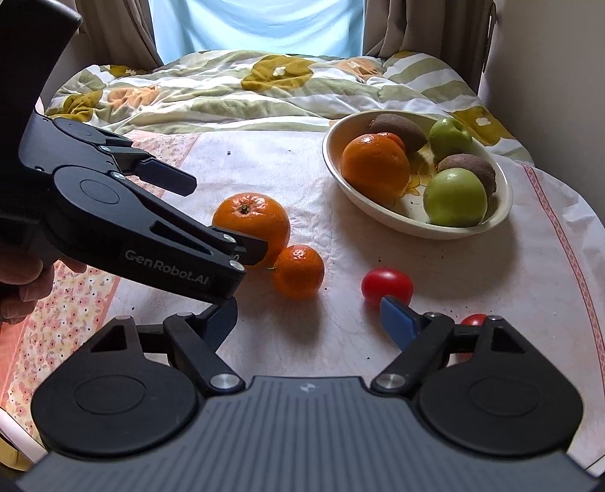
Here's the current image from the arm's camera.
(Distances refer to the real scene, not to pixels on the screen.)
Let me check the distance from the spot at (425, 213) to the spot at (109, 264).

0.244m

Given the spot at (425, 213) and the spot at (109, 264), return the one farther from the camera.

the spot at (425, 213)

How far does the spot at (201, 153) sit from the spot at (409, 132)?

0.242m

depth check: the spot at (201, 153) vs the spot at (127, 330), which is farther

the spot at (201, 153)

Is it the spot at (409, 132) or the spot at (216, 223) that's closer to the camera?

the spot at (216, 223)

